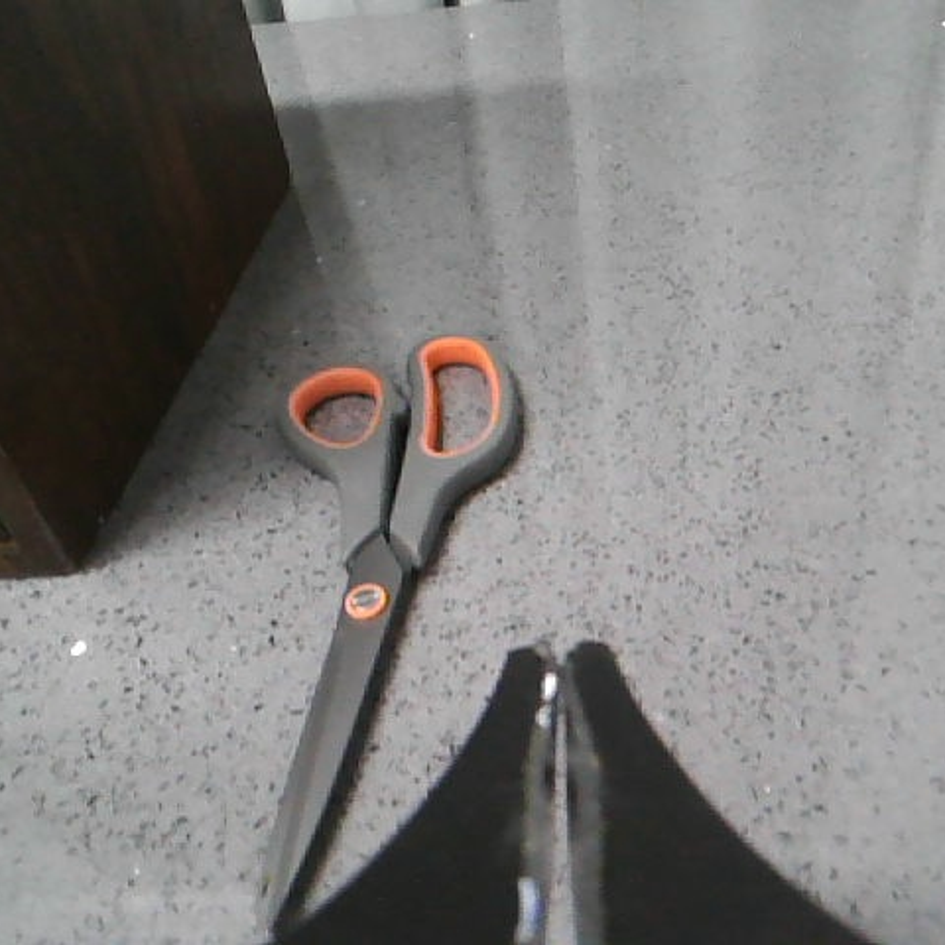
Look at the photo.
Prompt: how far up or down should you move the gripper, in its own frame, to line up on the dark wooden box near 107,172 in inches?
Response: up: 1.8 inches

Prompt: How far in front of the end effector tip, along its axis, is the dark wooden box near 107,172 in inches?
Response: 8.3 inches

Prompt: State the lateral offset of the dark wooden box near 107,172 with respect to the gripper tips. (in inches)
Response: left: 5.3 inches

